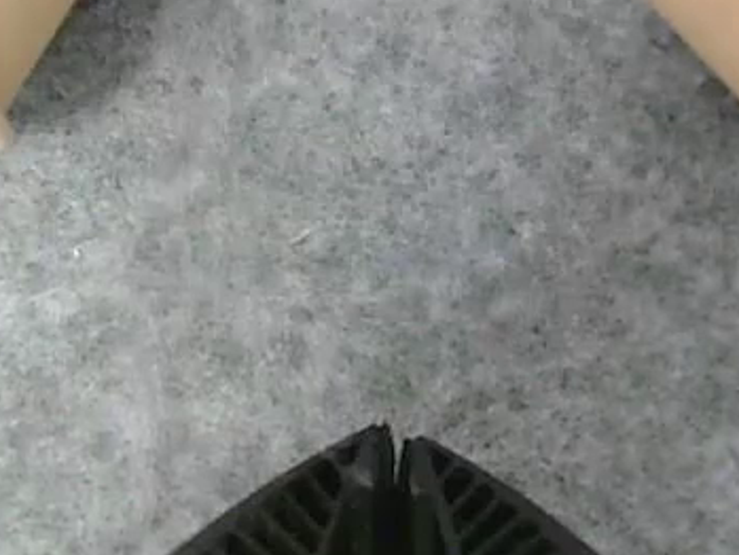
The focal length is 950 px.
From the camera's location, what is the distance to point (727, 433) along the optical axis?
134 mm

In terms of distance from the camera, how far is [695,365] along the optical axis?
0.448 feet

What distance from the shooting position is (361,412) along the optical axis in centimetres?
14.3

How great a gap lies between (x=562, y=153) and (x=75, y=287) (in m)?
0.08

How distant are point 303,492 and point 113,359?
4.8cm

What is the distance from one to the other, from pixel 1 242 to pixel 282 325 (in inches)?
1.87

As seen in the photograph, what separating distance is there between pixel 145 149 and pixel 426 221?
1.83 inches

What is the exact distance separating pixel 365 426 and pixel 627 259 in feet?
0.15

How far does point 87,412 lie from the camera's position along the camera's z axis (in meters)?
0.15

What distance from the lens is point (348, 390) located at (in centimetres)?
14.4

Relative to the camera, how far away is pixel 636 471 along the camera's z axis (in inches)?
5.33

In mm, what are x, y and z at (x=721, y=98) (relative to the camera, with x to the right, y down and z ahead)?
(54, -27, 143)

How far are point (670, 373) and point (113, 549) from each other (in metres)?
0.09

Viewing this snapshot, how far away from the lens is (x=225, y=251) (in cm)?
15.1

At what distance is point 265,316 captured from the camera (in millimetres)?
148

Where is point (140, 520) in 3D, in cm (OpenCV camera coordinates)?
(-3.4, 3.6, 14.6)

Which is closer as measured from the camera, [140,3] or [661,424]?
[661,424]

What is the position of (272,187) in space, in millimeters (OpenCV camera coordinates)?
(-15, -14, 152)

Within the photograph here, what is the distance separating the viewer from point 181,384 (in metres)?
0.15
